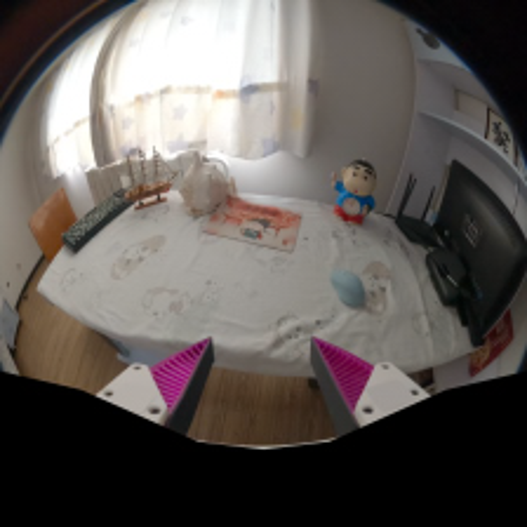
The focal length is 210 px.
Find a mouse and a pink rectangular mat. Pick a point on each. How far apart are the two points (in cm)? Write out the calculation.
Mouse: at (354, 285), depth ≈ 42.0 cm
Pink rectangular mat: at (252, 224), depth ≈ 60.1 cm
Gap across the image ≈ 28.2 cm
Depth gap = 60.1 − 42.0 = 18.1 cm
Distance = √(gap across the image² + depth gap²) = √(28.2² + 18.1²) = 33.5 cm
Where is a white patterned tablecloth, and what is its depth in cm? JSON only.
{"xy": [212, 295], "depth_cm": 41.7}
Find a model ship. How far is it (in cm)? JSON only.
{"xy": [147, 179], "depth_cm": 61.7}
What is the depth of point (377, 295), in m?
0.446
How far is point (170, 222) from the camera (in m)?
0.582
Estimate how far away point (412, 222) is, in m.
0.663
